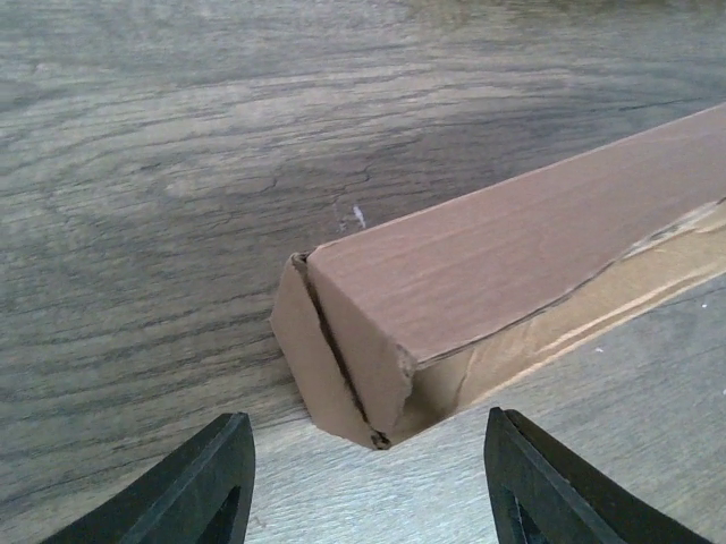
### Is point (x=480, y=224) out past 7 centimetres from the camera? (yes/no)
yes

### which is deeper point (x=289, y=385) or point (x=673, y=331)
Point (x=673, y=331) sits farther back.

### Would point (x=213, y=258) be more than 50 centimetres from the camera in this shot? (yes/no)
no

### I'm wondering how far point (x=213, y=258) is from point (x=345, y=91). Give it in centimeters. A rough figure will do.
About 11 centimetres.

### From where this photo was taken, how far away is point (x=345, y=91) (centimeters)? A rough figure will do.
I'd say 23 centimetres.

